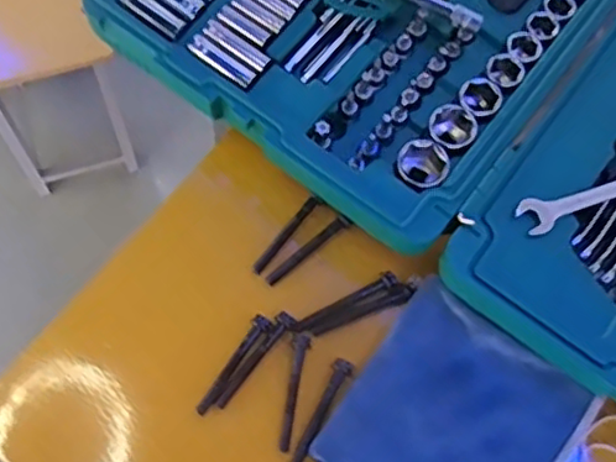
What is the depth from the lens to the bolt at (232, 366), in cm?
61.1
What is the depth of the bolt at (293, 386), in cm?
60.7
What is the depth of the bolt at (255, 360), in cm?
61.3
